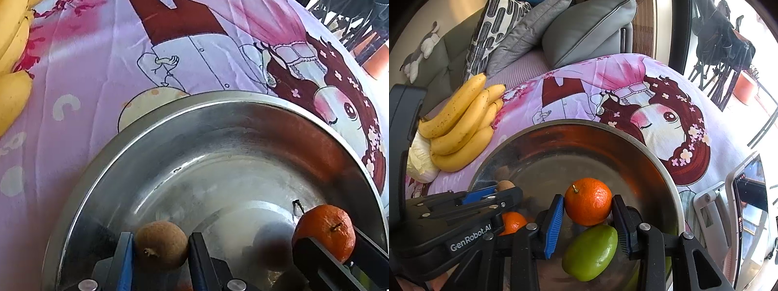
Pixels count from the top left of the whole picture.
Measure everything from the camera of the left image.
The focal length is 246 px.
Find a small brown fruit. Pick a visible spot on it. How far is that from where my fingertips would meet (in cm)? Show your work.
Where the fingertips would meet: pixel (158, 241), depth ~ 13.1 cm
Small brown fruit: pixel (160, 244), depth ~ 10.8 cm
Ahead = object depth - fingertip depth = 10.8 - 13.1 = -2.3 cm
Right of the fingertips ~ 0.1 cm
Down from the fingertips ~ -0.4 cm
Straight-line distance = sqrt(ahead**2 + right**2 + down**2) = sqrt((-2.3)**2 + 0.1**2 + (-0.4)**2) = 2.3 cm
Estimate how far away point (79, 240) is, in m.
0.104
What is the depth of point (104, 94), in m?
0.161
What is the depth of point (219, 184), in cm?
15.1
